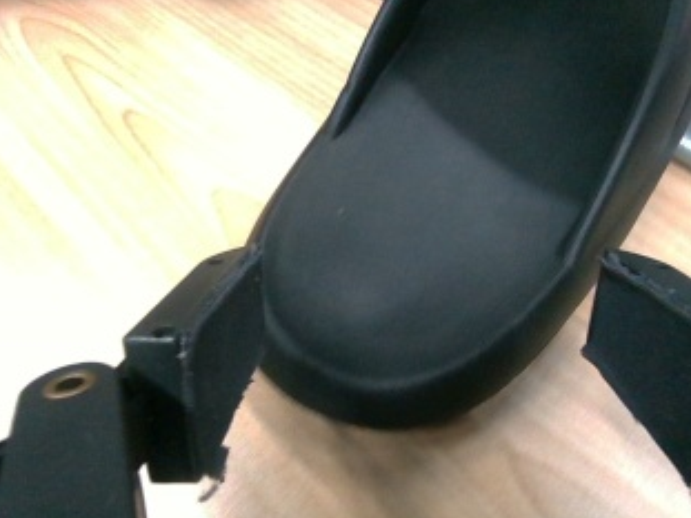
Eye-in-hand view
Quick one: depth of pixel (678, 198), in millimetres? 167 mm.
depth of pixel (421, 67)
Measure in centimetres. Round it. 16 cm.
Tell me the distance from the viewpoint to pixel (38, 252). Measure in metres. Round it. 0.16 m.
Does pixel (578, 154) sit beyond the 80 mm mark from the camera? Yes.
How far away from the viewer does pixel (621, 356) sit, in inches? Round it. 3 in.
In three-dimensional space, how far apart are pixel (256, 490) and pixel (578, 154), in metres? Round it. 0.13 m.
